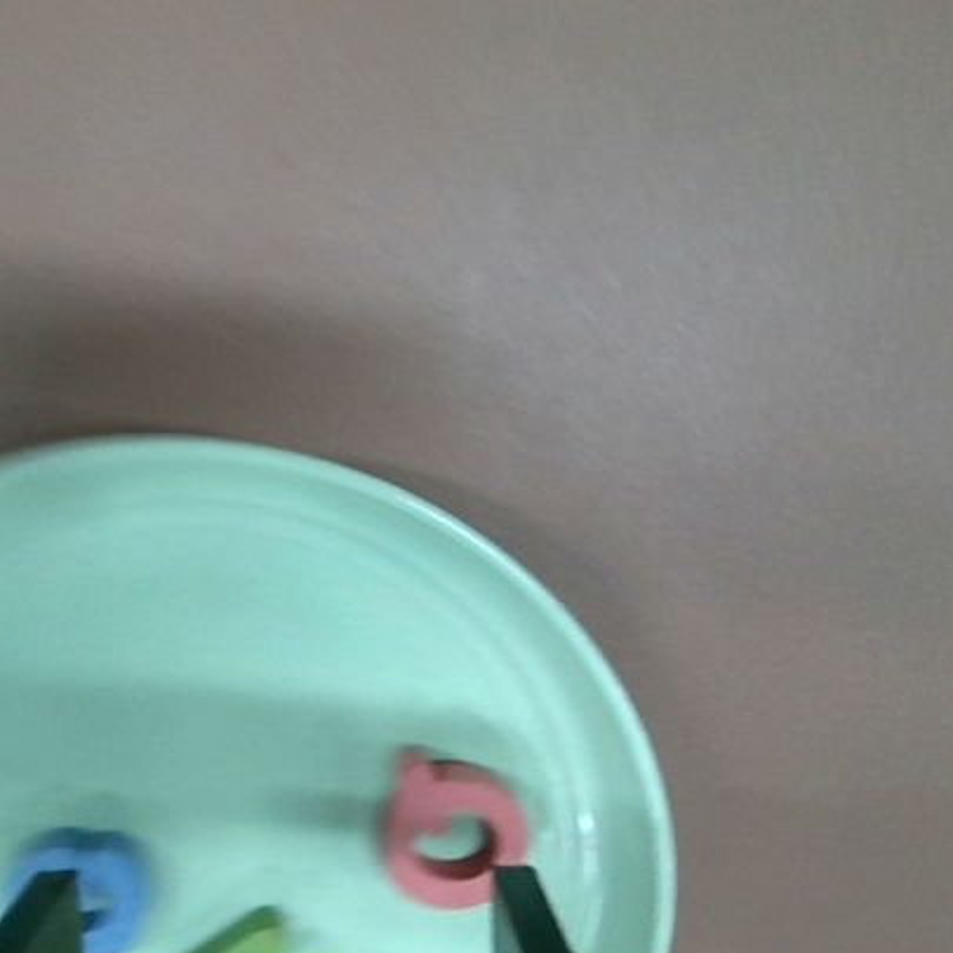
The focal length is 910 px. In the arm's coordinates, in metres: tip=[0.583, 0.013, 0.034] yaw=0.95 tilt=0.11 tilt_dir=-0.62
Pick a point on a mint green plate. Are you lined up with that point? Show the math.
Mint green plate: pixel (184, 645)
Spot straight below the gripper: (293, 802)
Offset right in the picture ~ -0.021 m
Offset up in the picture ~ 0.036 m
Picture right, in the arm's axes = (cos(yaw), sin(yaw)) = (cos(0.95), sin(0.95)) = (0.582, 0.813)
Picture up, in the arm's axes = (-sin(yaw), cos(yaw)) = (-0.813, 0.582)
Move = offset right * picture right + offset up * picture up = -0.021 * (0.582, 0.813) + 0.036 * (-0.813, 0.582) = (-0.041, 0.004) m
New position = tip + move = (0.583, 0.013) + (-0.041, 0.004) = (0.542, 0.017) m
Distance to move = sqrt((-0.041)**2 + 0.004**2) = 0.041 m
Lined up (within 0.02 m)? 0.041 >= 0.02, so no
